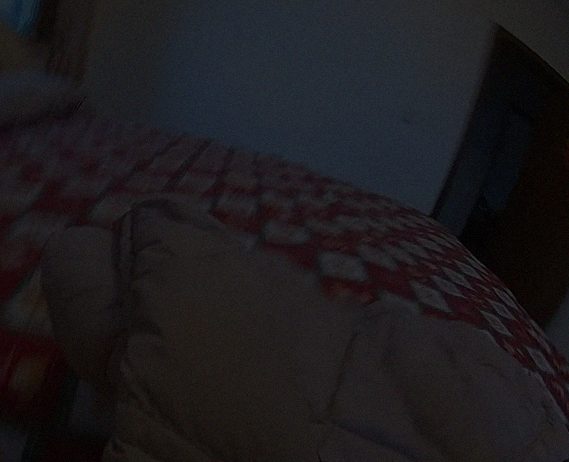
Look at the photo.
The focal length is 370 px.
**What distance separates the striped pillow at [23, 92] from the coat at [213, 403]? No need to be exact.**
1.3 metres

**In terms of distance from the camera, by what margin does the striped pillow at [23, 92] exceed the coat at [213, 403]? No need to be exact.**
0.8 metres

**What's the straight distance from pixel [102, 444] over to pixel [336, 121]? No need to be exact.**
2.3 metres

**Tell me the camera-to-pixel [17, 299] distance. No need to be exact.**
0.3 metres

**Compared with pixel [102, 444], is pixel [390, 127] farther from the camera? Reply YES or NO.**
YES

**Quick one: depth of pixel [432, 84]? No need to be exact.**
2.2 metres

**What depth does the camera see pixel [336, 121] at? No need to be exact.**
2.3 metres

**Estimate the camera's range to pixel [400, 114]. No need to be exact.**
2.3 metres

